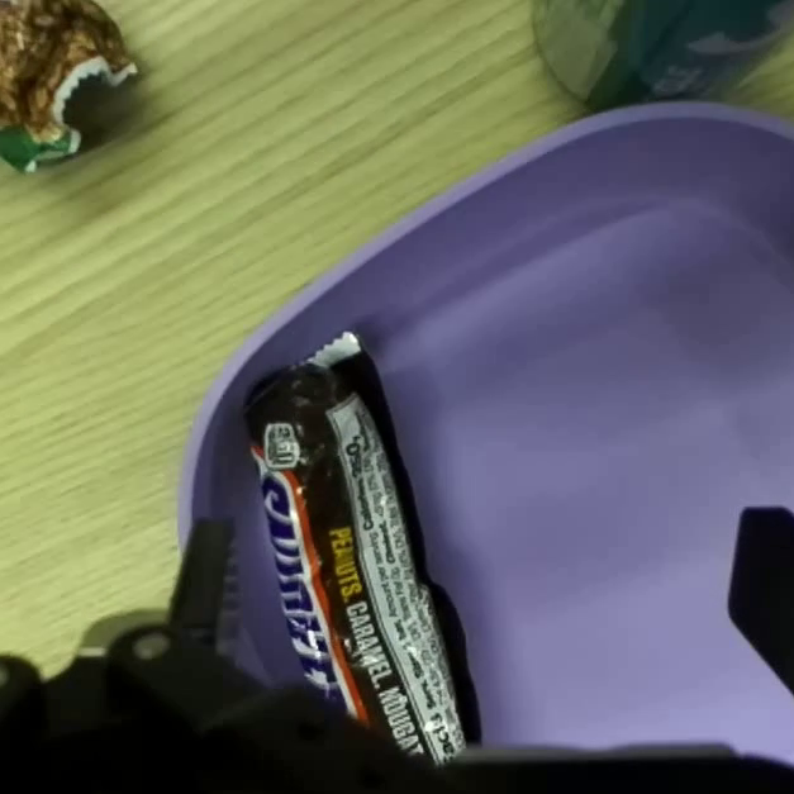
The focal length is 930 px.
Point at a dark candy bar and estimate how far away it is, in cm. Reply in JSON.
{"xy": [369, 618], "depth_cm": 22.0}
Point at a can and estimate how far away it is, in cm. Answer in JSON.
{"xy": [633, 52], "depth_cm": 18.6}
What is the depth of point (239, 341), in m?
0.245
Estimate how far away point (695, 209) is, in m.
0.228
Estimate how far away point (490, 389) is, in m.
0.238
